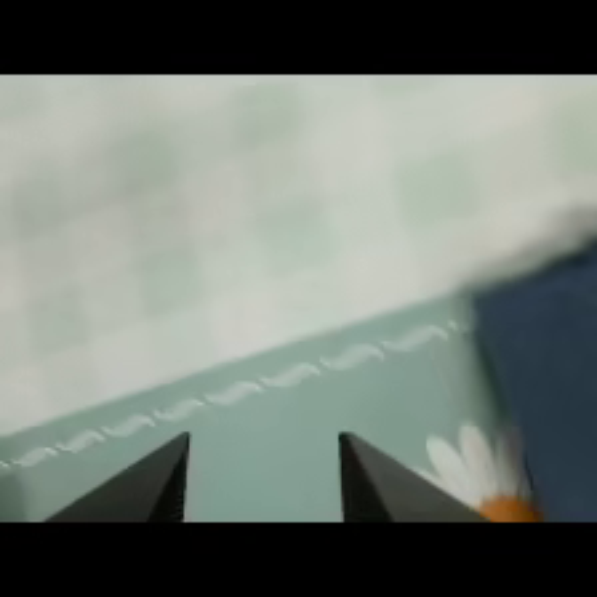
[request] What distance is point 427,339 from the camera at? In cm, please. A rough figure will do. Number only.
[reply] 34
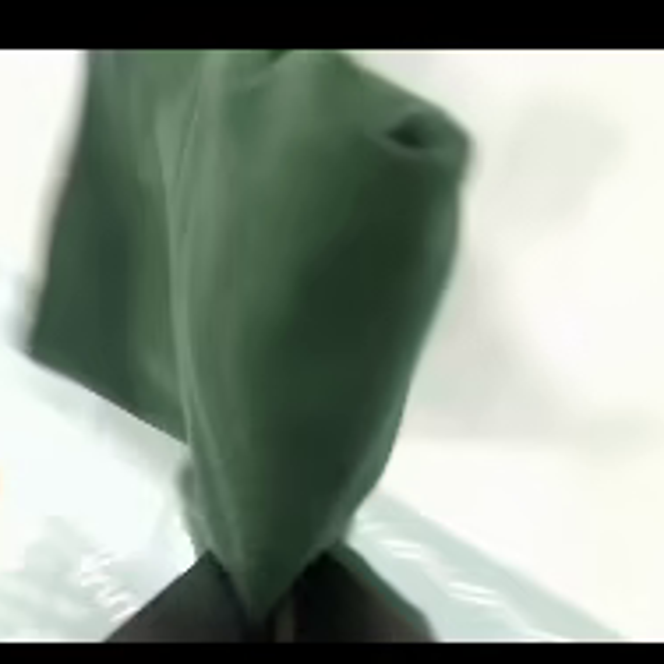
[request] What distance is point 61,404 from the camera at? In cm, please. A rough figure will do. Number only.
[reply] 44
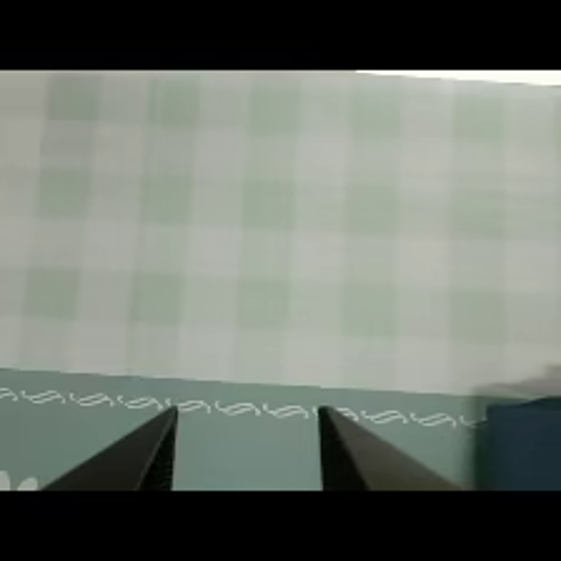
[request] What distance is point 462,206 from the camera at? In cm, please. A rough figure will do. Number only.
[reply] 45
